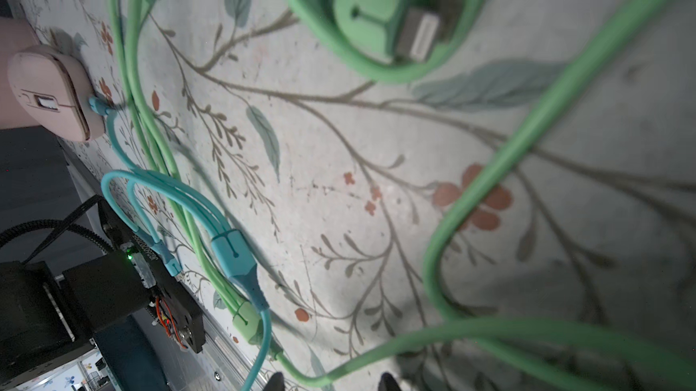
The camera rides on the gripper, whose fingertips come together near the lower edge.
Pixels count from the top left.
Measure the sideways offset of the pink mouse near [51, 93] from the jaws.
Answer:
Roughly 0.20 m left for the pink mouse near [51, 93].
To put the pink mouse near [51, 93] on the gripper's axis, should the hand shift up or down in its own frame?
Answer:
To aim directly at the pink mouse near [51, 93], the end effector must shift, in its own frame, up.
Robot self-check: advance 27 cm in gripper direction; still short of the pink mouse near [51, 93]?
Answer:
Nope
